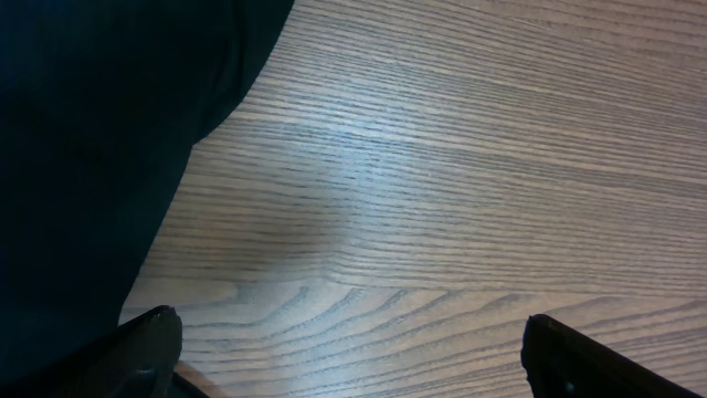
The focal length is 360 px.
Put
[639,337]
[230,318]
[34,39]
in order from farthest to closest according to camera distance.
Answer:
[639,337], [230,318], [34,39]

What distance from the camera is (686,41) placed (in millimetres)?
250

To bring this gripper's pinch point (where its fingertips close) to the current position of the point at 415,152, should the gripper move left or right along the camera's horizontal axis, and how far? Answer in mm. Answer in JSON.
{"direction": "right", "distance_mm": 37}

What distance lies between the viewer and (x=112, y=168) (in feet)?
0.546

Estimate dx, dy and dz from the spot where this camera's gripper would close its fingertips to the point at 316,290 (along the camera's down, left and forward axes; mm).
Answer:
(20, 22, 117)

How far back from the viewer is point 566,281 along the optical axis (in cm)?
26.0

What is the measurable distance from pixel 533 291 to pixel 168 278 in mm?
236

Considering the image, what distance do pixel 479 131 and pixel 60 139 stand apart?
0.218 metres

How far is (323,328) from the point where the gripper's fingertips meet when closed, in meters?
0.131

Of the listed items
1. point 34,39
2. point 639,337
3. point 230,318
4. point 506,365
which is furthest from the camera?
point 639,337

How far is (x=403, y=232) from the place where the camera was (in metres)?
0.220

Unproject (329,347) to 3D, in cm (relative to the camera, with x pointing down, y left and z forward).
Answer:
(9.1, 1.6, 22.1)

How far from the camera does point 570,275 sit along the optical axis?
260 millimetres

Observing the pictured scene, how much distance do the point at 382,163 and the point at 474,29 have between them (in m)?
0.096

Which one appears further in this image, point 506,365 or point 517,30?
point 506,365

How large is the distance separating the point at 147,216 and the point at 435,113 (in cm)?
16.6

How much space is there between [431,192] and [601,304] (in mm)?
173

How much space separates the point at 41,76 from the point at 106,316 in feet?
0.378

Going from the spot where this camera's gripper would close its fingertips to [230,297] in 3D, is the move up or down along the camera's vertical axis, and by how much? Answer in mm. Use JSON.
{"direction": "down", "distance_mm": 21}

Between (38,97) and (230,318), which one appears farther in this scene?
(230,318)

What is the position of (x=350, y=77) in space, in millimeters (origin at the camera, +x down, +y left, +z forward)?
(-67, 2, 197)

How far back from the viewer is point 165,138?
0.562ft

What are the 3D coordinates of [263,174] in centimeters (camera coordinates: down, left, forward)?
(-1.4, 5.0, 19.4)

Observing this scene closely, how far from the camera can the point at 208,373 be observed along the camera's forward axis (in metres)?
0.204

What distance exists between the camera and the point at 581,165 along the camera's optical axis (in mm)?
246

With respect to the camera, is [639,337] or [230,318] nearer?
[230,318]

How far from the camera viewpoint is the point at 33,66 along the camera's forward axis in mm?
149
